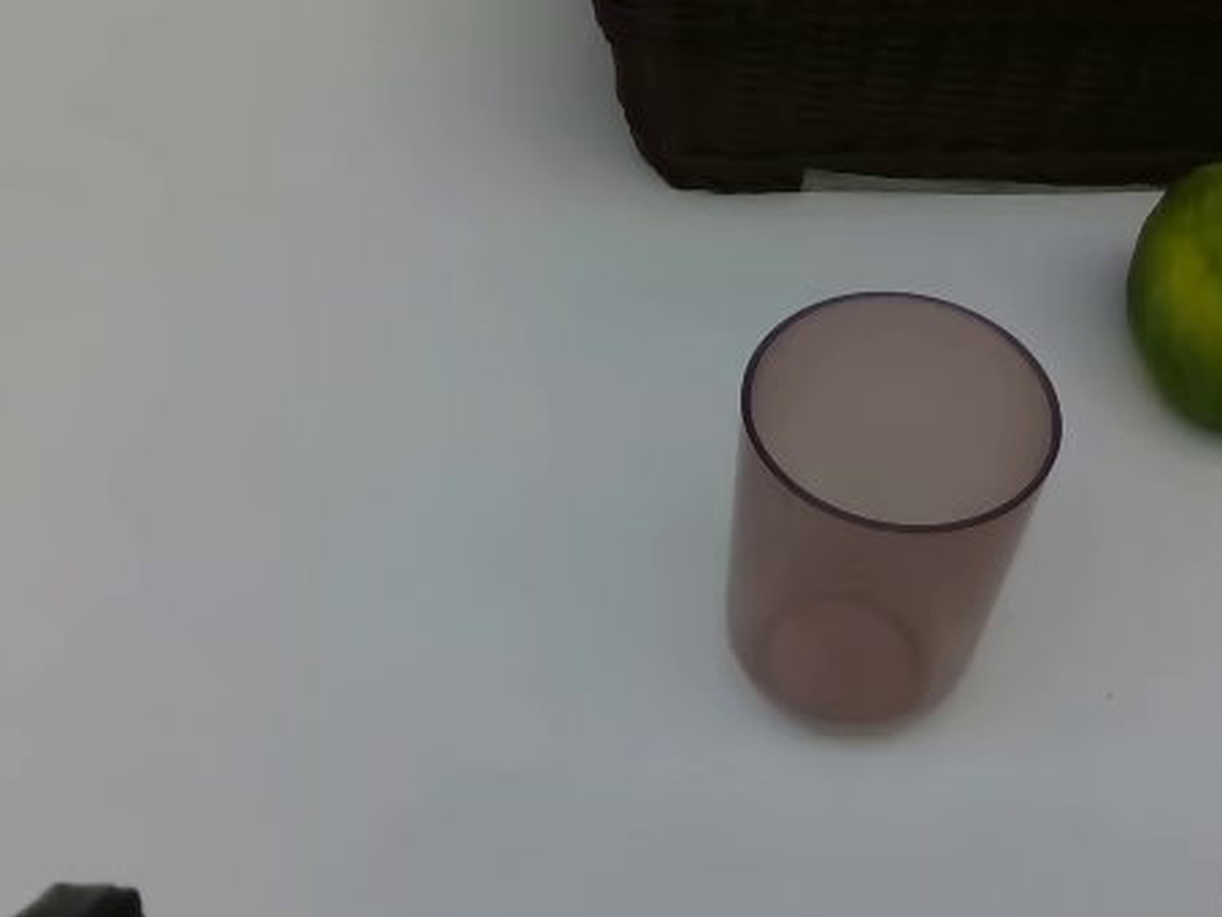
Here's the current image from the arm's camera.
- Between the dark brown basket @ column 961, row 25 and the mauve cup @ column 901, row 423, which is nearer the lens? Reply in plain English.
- Out of the mauve cup @ column 901, row 423 and the dark brown basket @ column 961, row 25, closest to the camera is the mauve cup.
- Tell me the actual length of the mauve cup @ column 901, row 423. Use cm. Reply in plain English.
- The maximum extent of the mauve cup @ column 901, row 423 is roughly 10.4cm.
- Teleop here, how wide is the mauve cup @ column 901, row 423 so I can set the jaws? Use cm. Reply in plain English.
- The width of the mauve cup @ column 901, row 423 is 6.2cm.
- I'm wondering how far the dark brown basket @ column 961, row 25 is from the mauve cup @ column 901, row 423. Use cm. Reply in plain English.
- The segment joining the mauve cup @ column 901, row 423 and the dark brown basket @ column 961, row 25 has a length of 15.3cm.
